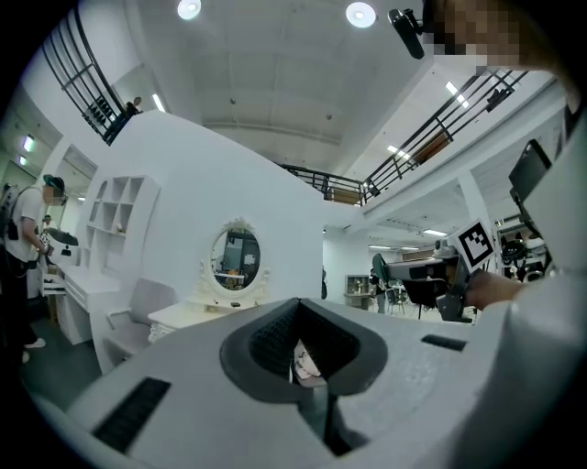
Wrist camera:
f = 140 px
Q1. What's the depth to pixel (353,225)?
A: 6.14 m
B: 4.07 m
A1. B: 4.07 m

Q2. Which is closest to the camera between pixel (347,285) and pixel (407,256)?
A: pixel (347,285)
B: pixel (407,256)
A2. A: pixel (347,285)

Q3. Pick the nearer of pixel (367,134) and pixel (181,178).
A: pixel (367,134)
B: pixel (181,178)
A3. B: pixel (181,178)

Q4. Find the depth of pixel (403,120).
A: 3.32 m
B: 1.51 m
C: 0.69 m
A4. A: 3.32 m

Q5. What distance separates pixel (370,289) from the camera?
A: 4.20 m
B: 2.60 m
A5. A: 4.20 m

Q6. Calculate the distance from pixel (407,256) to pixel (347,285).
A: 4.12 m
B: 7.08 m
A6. A: 4.12 m

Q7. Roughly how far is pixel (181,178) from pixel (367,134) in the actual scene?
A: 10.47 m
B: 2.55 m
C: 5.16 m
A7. C: 5.16 m

